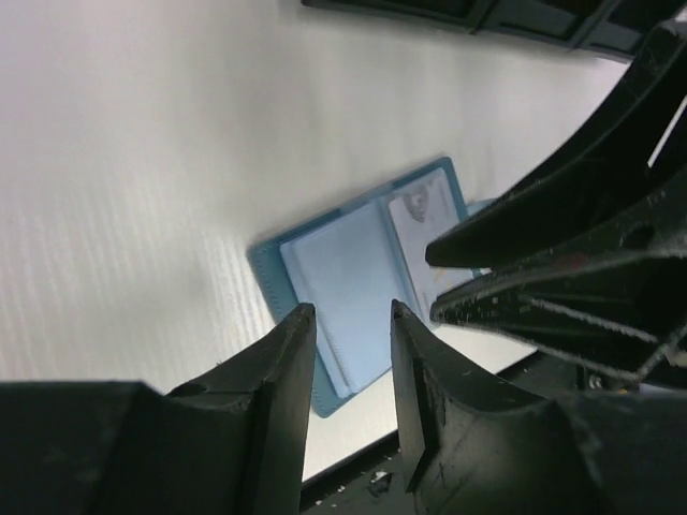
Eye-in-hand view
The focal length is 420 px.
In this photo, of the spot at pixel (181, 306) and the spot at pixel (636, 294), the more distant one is the spot at pixel (181, 306).
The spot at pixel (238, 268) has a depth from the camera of 202 millimetres.
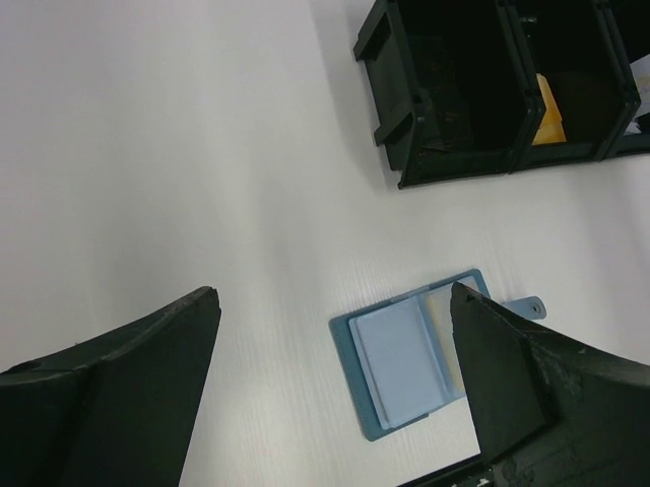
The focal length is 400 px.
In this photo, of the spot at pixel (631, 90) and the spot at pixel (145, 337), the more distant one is the spot at pixel (631, 90).
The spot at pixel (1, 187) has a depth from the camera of 285 millimetres.
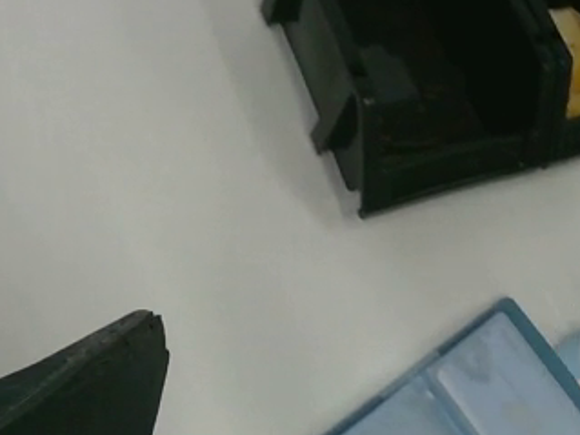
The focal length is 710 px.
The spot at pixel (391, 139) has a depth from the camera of 409 millimetres.
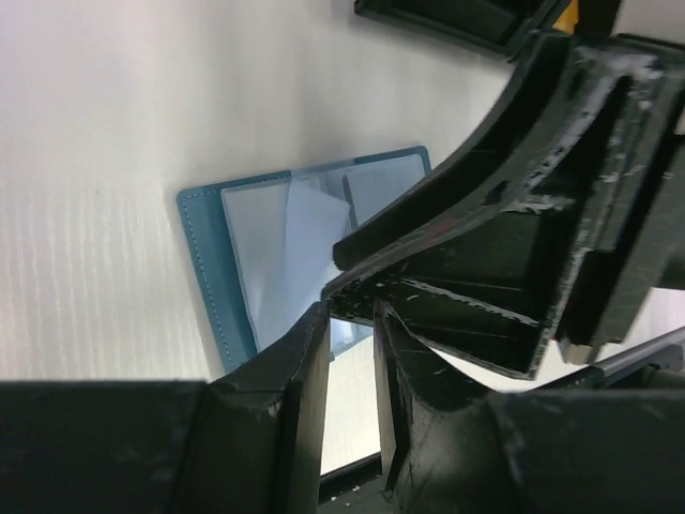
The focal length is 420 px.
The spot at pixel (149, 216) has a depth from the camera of 181 millimetres.
